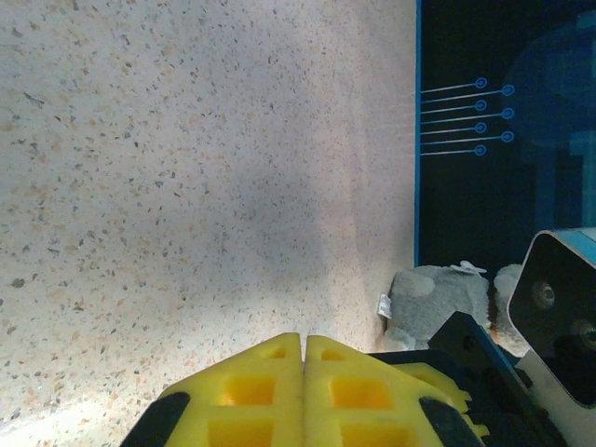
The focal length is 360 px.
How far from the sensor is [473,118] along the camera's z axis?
59.6 centimetres

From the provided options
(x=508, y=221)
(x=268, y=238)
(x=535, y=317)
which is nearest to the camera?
(x=535, y=317)

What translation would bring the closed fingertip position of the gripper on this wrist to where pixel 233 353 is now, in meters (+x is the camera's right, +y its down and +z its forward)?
(-0.041, 0.047, 0.131)

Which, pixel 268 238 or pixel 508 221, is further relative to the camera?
pixel 508 221

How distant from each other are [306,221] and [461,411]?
0.196 metres

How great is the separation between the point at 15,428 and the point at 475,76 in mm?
686

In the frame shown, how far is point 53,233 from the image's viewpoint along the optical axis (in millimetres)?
137

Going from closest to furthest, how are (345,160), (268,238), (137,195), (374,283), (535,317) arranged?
(535,317)
(137,195)
(268,238)
(345,160)
(374,283)

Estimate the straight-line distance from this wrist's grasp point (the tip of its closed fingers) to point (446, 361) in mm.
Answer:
72

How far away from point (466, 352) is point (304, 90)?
0.727 ft

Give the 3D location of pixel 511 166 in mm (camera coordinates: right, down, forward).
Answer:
(338, -90, 568)

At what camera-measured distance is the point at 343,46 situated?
35.1 cm

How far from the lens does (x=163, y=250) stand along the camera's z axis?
17.9 cm

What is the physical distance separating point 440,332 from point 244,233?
0.416ft

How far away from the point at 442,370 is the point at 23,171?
0.168 meters

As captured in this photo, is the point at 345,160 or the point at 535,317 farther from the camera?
the point at 345,160

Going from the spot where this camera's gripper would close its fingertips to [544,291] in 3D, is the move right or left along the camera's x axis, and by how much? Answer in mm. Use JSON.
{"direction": "right", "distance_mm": 80}

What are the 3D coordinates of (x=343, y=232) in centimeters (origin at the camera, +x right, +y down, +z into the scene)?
(4.4, 0.9, 35.6)

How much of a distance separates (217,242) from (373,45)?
0.333m

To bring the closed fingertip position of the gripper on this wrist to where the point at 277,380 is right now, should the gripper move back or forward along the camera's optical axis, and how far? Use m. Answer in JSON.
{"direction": "back", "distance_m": 0.023}

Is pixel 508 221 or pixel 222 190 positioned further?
pixel 508 221

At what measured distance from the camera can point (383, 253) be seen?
1.511 feet

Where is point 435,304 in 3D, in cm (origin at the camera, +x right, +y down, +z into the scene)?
(16.8, 9.9, 44.2)

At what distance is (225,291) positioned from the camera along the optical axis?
217mm

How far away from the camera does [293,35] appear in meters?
0.276

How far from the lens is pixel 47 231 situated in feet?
0.444

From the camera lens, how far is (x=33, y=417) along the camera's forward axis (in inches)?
5.22
